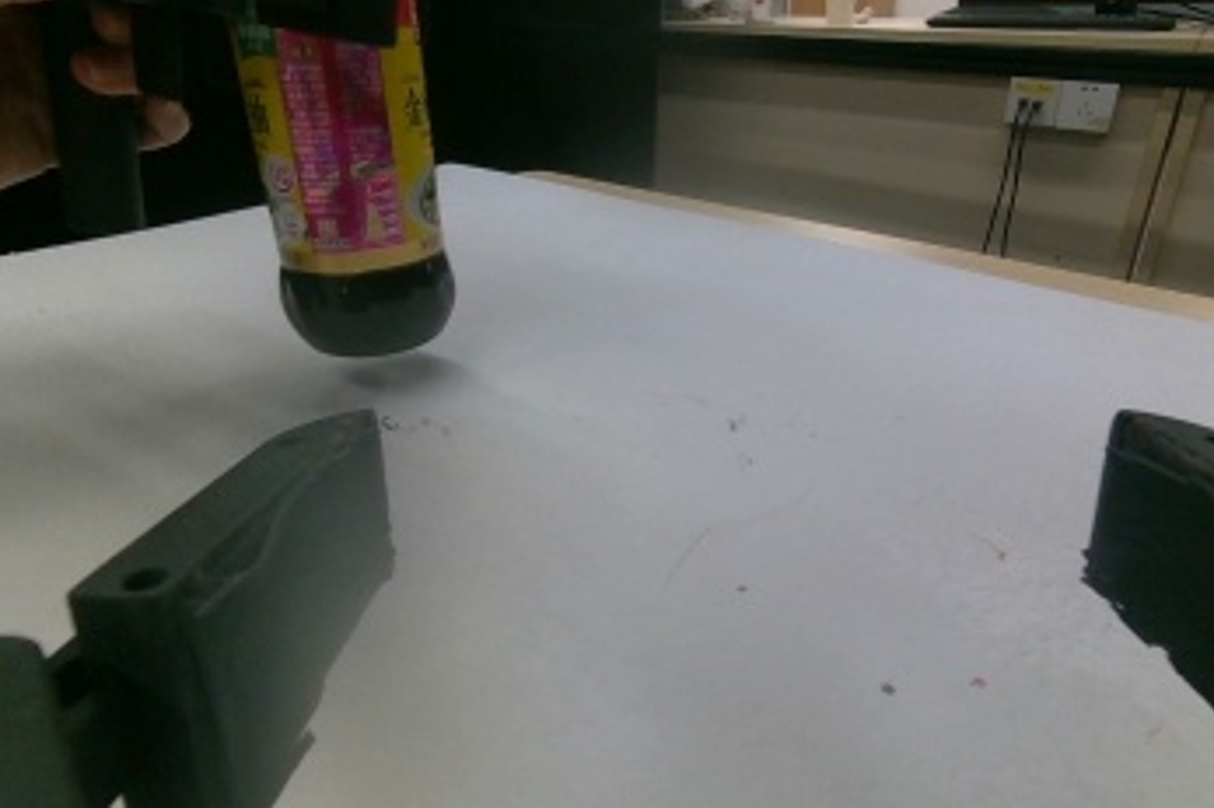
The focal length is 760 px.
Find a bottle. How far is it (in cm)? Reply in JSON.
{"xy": [334, 92], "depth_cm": 24.9}
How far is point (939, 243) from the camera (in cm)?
152.1
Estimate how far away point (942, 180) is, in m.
1.469
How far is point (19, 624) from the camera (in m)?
0.197
